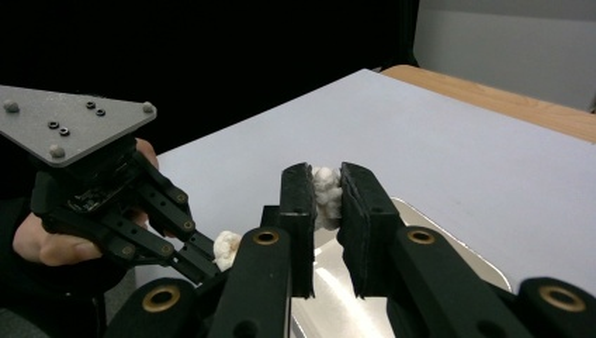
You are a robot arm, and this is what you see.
The picture puts the tray at (326,292) at a depth of 26.4 cm.
Relative to the camera, point (124,103) sits at a depth of 17.6 cm.
The range from the camera to point (232,140) is 52.3 cm.
The distance from the camera to point (250,203) is 38.2 cm.
In this image, the depth of point (548,196) is roughly 29.2 cm.
The picture puts point (517,48) at a depth of 104.8 cm.
From the tray at (326,292) to point (250,203) it is 15.8 cm.
